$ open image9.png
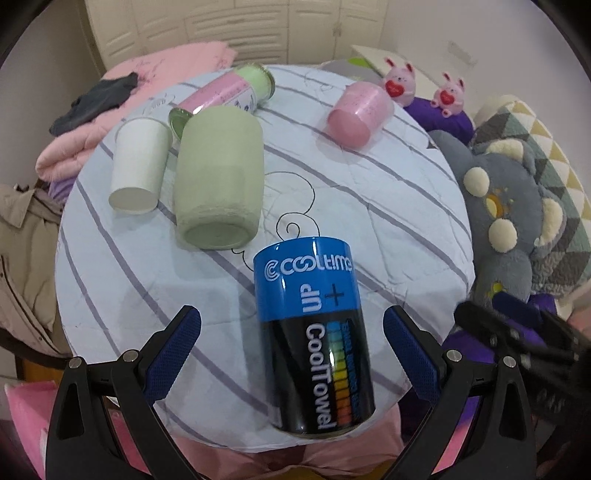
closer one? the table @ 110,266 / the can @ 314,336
can
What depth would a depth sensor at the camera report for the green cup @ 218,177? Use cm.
14.0
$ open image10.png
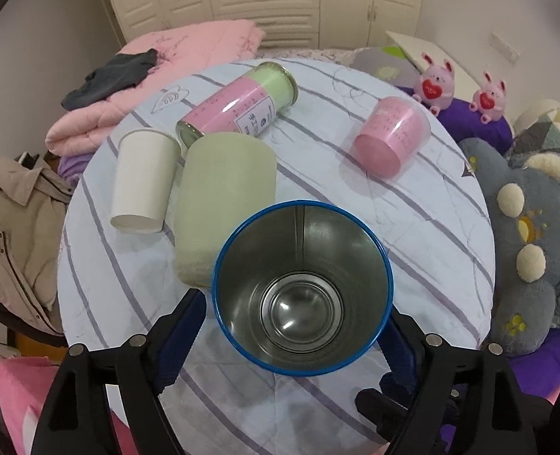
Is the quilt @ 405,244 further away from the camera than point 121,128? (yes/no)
no
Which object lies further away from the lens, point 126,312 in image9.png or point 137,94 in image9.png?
point 137,94 in image9.png
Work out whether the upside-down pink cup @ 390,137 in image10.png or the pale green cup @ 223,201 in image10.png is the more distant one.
upside-down pink cup
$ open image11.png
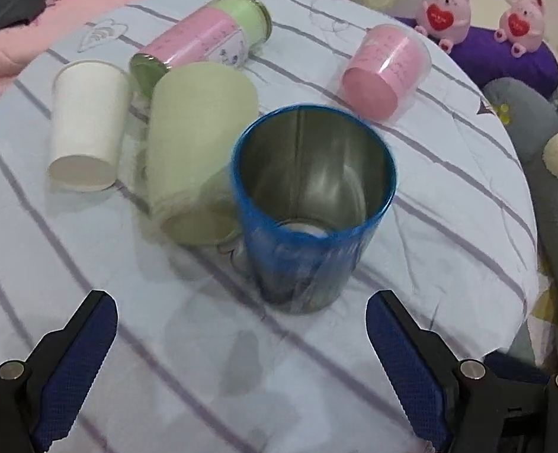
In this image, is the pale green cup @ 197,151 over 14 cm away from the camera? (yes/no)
yes
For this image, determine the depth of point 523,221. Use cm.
25.3
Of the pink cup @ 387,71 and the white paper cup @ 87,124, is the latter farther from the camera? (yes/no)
no
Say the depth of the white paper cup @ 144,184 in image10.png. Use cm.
17.8
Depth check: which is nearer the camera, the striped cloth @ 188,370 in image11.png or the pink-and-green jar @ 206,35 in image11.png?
striped cloth
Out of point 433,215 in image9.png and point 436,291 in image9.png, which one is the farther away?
point 433,215 in image9.png
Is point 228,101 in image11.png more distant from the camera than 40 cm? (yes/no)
no
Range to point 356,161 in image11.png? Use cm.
15.9
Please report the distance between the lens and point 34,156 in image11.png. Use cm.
26.3
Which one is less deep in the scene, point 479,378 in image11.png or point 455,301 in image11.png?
point 479,378 in image11.png
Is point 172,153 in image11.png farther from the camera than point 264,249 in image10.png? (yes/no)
yes
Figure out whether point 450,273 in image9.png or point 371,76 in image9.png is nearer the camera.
point 450,273 in image9.png
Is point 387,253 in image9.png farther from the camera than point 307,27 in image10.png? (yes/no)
no
